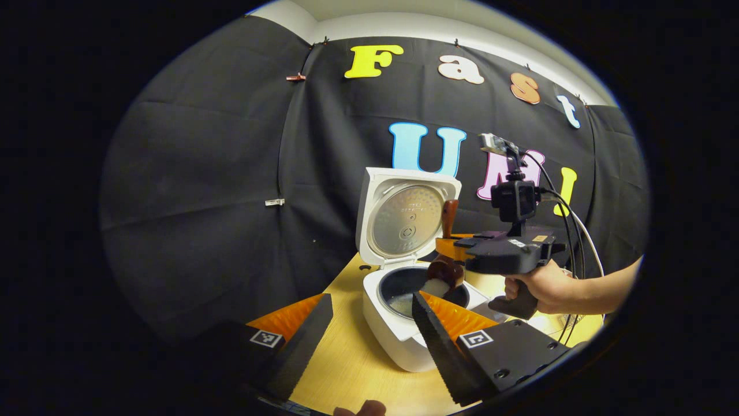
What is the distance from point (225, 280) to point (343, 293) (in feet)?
1.698

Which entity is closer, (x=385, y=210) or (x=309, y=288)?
(x=385, y=210)

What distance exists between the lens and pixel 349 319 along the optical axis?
0.400 metres

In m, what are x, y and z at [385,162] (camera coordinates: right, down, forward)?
(0.068, -0.231, 0.745)

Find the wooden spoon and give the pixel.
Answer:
(444,268)

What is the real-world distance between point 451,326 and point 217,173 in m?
0.761

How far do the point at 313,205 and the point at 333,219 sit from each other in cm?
11.8

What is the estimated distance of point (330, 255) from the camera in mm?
876

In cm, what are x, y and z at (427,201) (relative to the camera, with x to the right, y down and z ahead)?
(12.8, -2.4, 39.5)

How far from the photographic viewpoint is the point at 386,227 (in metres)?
0.390

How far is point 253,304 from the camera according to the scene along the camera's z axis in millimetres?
663

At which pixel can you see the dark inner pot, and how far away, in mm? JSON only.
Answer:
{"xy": [404, 295], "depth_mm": 446}

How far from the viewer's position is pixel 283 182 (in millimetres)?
791

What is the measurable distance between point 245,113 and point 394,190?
27.34 inches

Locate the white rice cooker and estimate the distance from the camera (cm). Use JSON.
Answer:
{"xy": [398, 340], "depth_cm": 23.2}

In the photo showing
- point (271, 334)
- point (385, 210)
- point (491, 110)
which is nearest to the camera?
point (271, 334)

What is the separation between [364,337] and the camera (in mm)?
338

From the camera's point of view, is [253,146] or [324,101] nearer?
[253,146]

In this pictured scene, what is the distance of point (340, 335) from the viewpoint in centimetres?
33.7

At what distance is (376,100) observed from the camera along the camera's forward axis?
68.2cm
